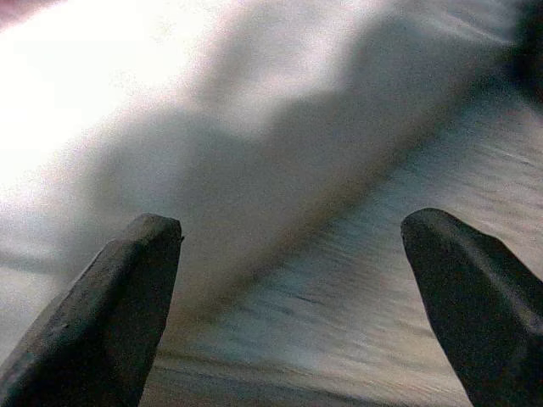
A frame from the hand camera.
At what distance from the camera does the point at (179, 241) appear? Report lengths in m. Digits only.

0.097

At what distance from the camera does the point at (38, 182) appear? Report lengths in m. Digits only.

0.120

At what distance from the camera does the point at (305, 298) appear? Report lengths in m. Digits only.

0.243

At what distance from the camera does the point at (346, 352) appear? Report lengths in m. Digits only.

0.213

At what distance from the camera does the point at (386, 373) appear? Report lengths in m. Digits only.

0.201

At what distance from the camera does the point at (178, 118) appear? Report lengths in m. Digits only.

0.143

